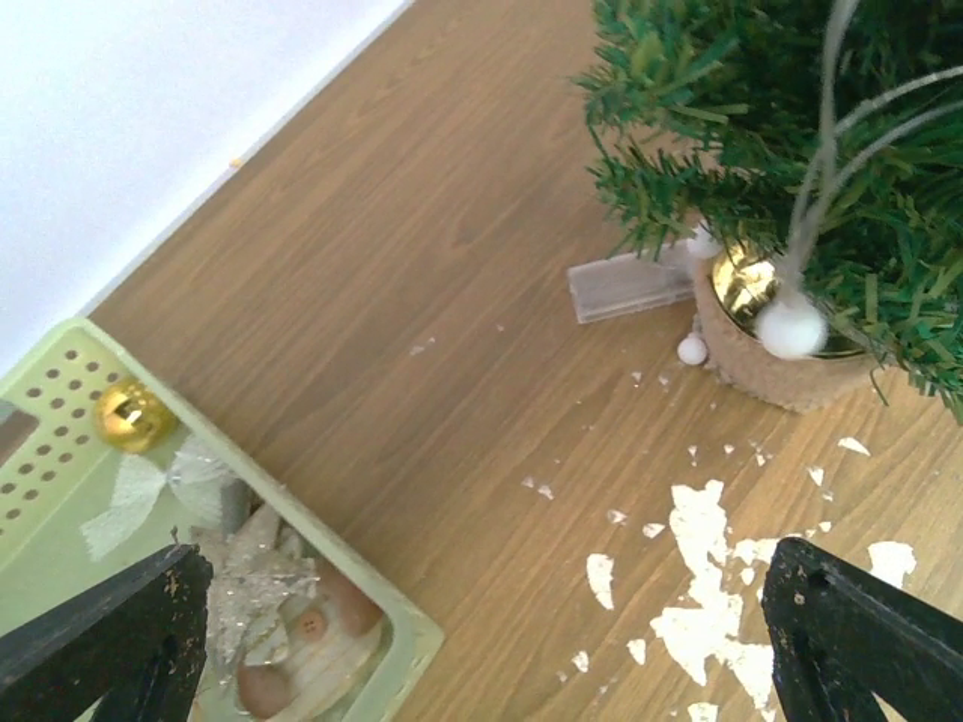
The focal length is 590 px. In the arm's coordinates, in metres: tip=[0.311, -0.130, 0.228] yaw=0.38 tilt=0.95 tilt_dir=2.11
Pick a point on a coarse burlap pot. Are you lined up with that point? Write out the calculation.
Coarse burlap pot: at (775, 376)
Where the gripper would land, going straight down: (590, 642)
Error right in the picture ≈ 0.100 m
Error up in the picture ≈ 0.108 m
Picture right, in the arm's axes = (cos(yaw), sin(yaw)) = (cos(0.38), sin(0.38)) = (0.929, 0.371)
Picture up, in the arm's axes = (-sin(yaw), cos(yaw)) = (-0.371, 0.929)
Move = error right * picture right + error up * picture up = 0.100 * (0.929, 0.371) + 0.108 * (-0.371, 0.929) = (0.053, 0.137) m
Goal = tip + move = (0.311, -0.130) + (0.053, 0.137) = (0.364, 0.007) m
Distance to move = sqrt(0.053^2 + 0.137^2) = 0.147 m
Lined up (within 0.02 m)? 0.147 >= 0.02, so no
